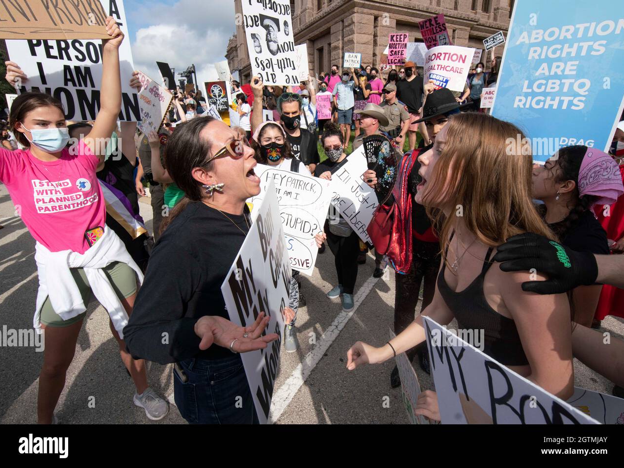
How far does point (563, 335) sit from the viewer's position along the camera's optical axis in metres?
1.08

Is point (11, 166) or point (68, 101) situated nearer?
point (11, 166)

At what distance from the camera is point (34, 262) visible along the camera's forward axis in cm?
532

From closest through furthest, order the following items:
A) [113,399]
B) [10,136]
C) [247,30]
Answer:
[113,399] → [247,30] → [10,136]

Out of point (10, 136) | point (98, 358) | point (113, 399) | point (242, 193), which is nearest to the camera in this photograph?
point (242, 193)

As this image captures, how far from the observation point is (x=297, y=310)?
12.2ft

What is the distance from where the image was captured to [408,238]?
101 inches

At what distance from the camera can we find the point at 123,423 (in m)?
2.38

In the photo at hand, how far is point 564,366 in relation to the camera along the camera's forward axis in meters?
1.10

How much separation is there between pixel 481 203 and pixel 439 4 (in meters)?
27.9

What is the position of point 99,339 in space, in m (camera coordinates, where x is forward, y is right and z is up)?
(3.36, -2.33, -1.16)

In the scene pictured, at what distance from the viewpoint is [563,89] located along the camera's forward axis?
2.25 metres

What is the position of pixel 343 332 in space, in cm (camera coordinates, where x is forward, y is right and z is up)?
(333, 35, -107)

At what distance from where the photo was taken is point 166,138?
4.03 meters

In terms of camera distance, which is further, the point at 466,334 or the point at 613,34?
the point at 613,34

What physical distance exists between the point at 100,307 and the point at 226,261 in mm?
3615

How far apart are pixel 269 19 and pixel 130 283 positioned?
13.9ft

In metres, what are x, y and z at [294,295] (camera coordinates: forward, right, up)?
(3.09, -0.18, -0.62)

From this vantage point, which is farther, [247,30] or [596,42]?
[247,30]

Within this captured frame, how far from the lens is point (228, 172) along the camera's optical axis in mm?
1568

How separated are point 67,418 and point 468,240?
3175mm

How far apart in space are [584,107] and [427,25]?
27.4 ft

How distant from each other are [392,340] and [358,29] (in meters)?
22.1
